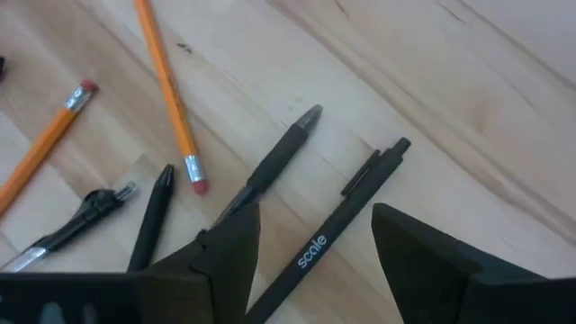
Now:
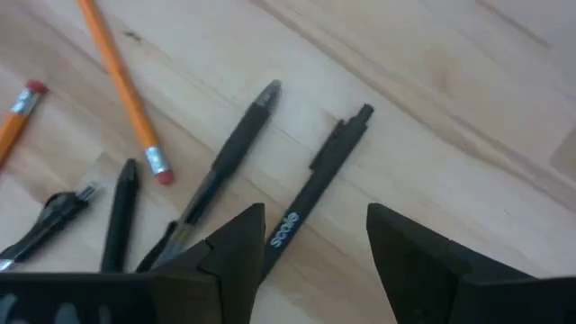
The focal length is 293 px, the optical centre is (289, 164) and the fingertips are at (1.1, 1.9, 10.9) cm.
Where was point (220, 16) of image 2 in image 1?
[269, 38]
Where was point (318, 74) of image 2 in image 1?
[358, 103]
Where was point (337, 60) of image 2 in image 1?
[378, 92]
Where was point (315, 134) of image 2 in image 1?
[350, 161]
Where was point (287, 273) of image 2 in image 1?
[309, 294]
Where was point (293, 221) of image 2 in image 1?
[321, 244]
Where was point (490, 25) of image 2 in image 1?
[531, 72]
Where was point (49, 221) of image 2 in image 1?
[87, 216]
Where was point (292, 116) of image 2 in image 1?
[330, 141]
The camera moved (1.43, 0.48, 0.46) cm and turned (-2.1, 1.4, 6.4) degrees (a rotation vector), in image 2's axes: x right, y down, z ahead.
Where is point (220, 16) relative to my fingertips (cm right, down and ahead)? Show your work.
In image 1: (269, 38)
Lens distortion: small
Corrected for the turn = (269, 38) rotated by (2.1, -1.4, -6.4) degrees = (247, 28)
Parallax in x = 247 - 220 = 27 px
Pixels from centre = 247 - 289 = -42 px
Depth = (focal length * move right - pixels from centre * move ahead) / parallax = (293 * 1.43 - (-42) * 0.46) / 27 = (418.99 - (-19.32)) / 27 = 438.31 / 27 = 16.2 cm
Right of the camera = (x - centre x) * depth / focal length = (220 - 289) * 16.2 / 293 = -3.8 cm
Down from the camera = (y - centre y) * depth / focal length = (16 - 164) * 16.2 / 293 = -8.2 cm
From the fingertips = (right, down, depth) - fingertips = (-3.8, -8.2, 16.2) - (1.1, 1.9, 10.9) = (-4.9, -10.1, 5.3) cm
Is that point where the fingertips would close? no
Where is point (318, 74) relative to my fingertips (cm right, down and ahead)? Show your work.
In image 1: (358, 103)
Lens distortion: small
Corrected for the turn = (358, 103) rotated by (2.1, -1.4, -6.4) degrees = (343, 85)
Parallax in x = 343 - 318 = 25 px
Pixels from centre = 343 - 289 = 54 px
Depth = (focal length * move right - pixels from centre * move ahead) / parallax = (293 * 1.43 - 54 * 0.46) / 25 = (418.99 - 24.84) / 25 = 394.15 / 25 = 15.8 cm
Right of the camera = (x - centre x) * depth / focal length = (318 - 289) * 15.8 / 293 = 1.6 cm
Down from the camera = (y - centre y) * depth / focal length = (74 - 164) * 15.8 / 293 = -4.9 cm
From the fingertips = (right, down, depth) - fingertips = (1.6, -4.9, 15.8) - (1.1, 1.9, 10.9) = (0.5, -6.8, 4.9) cm
Is that point where the fingertips would close? no
